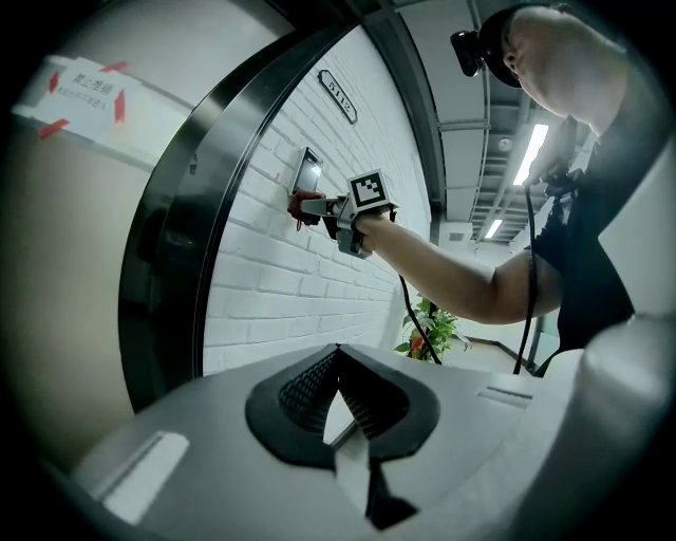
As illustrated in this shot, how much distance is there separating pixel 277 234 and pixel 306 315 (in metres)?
0.262

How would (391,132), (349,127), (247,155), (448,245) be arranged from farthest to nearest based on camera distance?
1. (448,245)
2. (391,132)
3. (349,127)
4. (247,155)

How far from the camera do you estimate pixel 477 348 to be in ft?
9.210

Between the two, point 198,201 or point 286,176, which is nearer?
point 198,201

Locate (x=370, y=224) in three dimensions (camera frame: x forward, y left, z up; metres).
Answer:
(0.279, -0.057, 0.081)

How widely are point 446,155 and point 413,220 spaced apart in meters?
1.245

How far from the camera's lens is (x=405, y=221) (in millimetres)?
1377

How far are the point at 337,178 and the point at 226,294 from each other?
49.8cm

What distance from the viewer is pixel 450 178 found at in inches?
84.37

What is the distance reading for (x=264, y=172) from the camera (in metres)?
0.309

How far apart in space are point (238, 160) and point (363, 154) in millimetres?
626

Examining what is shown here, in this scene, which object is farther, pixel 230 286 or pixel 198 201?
pixel 230 286

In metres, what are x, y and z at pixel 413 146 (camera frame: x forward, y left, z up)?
(1.673, -0.978, 1.617)

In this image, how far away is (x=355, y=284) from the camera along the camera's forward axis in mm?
713

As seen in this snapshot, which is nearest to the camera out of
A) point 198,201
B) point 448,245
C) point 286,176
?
point 198,201

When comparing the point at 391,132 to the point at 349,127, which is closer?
the point at 349,127

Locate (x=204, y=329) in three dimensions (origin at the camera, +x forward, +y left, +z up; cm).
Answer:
(23.5, 25.1, -11.2)

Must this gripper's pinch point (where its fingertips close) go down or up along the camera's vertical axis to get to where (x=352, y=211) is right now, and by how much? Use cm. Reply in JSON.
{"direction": "up", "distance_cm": 15.4}

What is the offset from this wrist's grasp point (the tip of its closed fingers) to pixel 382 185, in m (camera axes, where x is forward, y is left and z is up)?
(0.131, -0.065, 0.192)

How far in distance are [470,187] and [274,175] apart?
3297 mm

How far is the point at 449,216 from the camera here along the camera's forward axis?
11.027 feet

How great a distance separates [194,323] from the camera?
212 mm

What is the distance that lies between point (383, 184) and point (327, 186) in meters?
0.302

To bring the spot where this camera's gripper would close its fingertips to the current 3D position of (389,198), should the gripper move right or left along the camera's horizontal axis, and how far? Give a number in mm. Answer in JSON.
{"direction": "right", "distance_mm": 74}

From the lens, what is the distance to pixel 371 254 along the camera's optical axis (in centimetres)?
33.7

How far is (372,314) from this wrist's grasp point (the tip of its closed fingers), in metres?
0.872

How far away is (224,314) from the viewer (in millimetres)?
279
